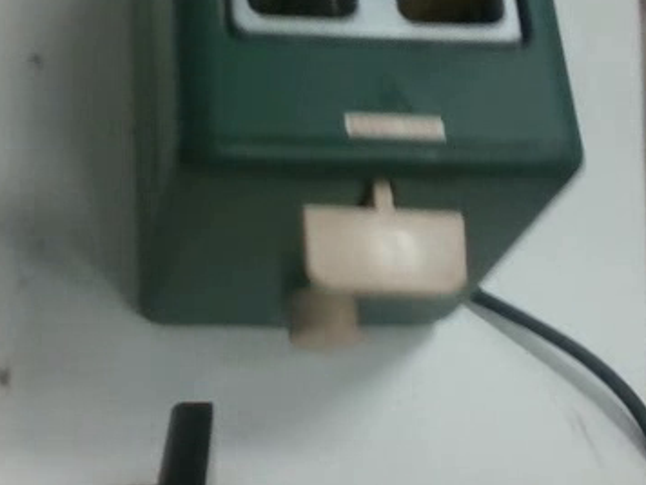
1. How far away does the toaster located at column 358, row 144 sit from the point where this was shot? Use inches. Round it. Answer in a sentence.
The distance from the camera to the toaster located at column 358, row 144 is 13 inches.
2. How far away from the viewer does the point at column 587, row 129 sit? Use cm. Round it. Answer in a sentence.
The point at column 587, row 129 lies at roughly 54 centimetres from the camera.
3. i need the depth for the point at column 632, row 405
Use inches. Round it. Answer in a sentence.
From where the picture was taken, the point at column 632, row 405 is about 19 inches away.
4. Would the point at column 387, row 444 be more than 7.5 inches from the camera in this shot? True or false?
true
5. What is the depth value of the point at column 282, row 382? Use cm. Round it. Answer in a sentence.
In camera coordinates, the point at column 282, row 382 has a depth of 45 centimetres.
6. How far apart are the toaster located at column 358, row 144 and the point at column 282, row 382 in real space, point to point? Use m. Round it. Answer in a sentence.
The segment joining the toaster located at column 358, row 144 and the point at column 282, row 382 has a length of 0.16 metres.
